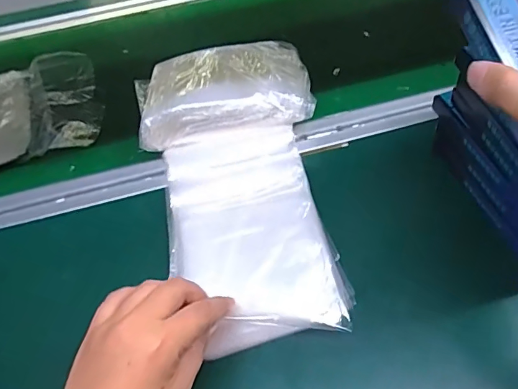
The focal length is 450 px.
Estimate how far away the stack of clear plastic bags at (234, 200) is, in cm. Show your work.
Endpoints: (207, 48), (270, 340)
Real span ≈ 28.0 cm
Span in pixels = √((270 − 207)² + (340 − 48)²) = 299 px
Depth = focal length × real span / span in pixels = 450 × 28.0 / 299 = 42.1 cm
